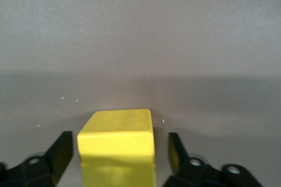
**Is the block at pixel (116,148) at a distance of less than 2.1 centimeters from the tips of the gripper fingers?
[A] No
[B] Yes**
A

